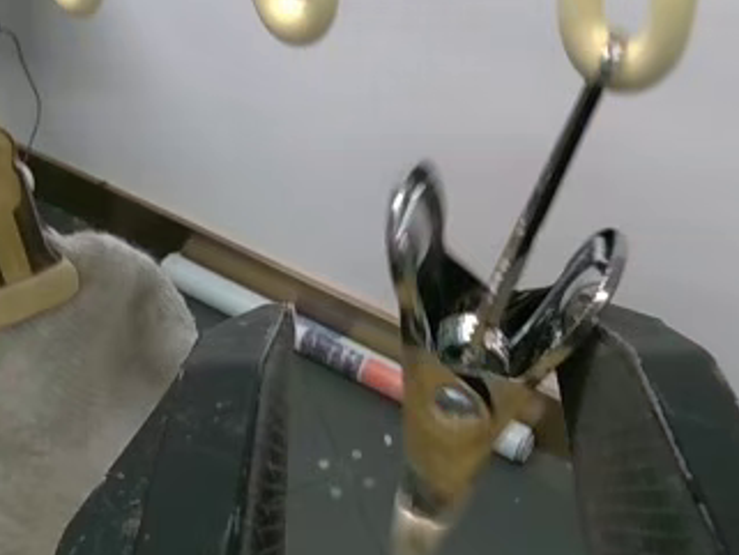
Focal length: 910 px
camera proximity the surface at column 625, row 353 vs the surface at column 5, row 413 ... surface at column 625, row 353
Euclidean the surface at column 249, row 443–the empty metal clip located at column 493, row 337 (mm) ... 38
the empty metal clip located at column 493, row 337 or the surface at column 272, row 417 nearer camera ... surface at column 272, row 417
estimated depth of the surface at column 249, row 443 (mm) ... 73
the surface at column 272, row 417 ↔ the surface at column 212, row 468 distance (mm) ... 10
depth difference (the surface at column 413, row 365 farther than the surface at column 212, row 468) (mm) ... 42
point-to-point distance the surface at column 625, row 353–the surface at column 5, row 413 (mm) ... 137
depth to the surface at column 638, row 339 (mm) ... 86
